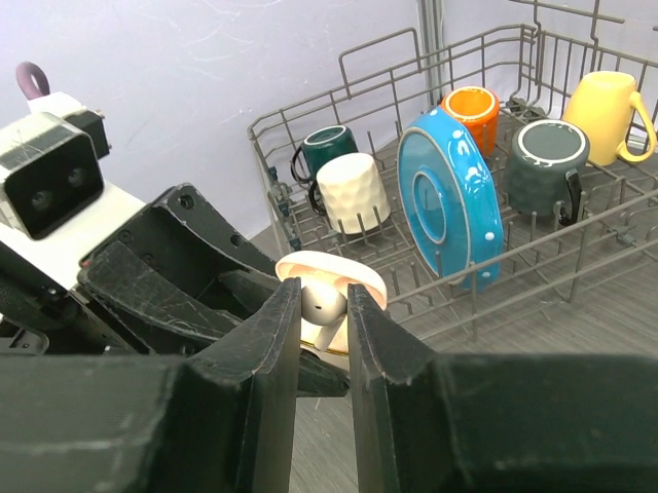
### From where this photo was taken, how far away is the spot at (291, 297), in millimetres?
That's 128 millimetres.

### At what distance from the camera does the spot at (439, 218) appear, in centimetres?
The camera is 41.1 centimetres from the spot at (439, 218).

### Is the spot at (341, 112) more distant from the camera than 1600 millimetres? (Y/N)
N.

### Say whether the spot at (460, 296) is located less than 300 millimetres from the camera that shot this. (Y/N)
N.

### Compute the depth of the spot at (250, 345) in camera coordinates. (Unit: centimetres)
The depth is 8.7 centimetres.

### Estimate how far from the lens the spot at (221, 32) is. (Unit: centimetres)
58.4 centimetres or so.

